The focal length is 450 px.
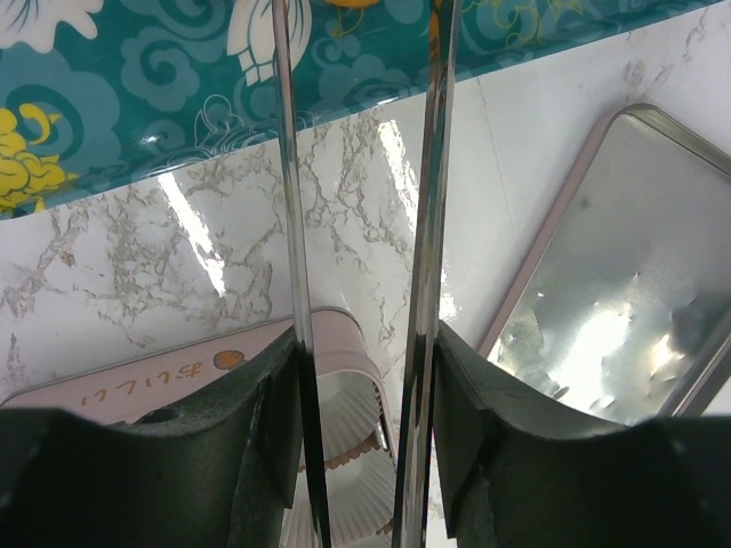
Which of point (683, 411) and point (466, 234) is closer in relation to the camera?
point (466, 234)

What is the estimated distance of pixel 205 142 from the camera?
18.4 centimetres

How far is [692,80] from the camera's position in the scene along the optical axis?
0.755ft

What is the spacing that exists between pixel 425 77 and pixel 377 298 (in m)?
0.11

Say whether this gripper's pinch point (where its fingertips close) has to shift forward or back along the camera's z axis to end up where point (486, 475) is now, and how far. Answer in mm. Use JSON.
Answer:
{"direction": "back", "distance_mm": 76}

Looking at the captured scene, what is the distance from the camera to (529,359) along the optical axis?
0.27 meters

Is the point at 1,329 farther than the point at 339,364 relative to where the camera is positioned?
Yes

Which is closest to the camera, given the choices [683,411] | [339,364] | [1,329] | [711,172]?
[339,364]

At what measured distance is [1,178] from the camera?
0.576ft

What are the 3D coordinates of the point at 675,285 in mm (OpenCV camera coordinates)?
(188, 6, 274)

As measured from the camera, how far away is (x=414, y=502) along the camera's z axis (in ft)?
0.38

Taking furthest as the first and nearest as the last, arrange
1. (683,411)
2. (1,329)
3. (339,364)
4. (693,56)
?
(683,411) > (693,56) > (1,329) > (339,364)

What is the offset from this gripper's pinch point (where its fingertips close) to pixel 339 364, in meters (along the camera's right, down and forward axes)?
(-0.011, 0.017, 0.028)

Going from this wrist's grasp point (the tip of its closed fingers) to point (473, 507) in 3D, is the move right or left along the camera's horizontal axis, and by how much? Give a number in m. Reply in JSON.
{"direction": "right", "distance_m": 0.020}

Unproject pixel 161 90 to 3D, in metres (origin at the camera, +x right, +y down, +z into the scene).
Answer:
(-0.084, -0.074, 0.177)

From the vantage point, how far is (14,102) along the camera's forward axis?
6.60 inches

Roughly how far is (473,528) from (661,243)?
24.3 cm

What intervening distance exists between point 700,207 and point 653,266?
4.2cm

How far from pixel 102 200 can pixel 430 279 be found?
0.497 ft

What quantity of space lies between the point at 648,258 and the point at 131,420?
280 mm

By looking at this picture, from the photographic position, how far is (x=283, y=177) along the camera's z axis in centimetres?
20.0

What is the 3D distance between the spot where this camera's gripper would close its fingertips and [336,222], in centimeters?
8.1

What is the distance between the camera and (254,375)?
0.10m

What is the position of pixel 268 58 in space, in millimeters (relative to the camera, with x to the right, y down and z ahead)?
(-42, -88, 181)

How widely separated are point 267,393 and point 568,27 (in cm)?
21.1

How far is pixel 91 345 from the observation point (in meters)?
0.21

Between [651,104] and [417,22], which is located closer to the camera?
[417,22]
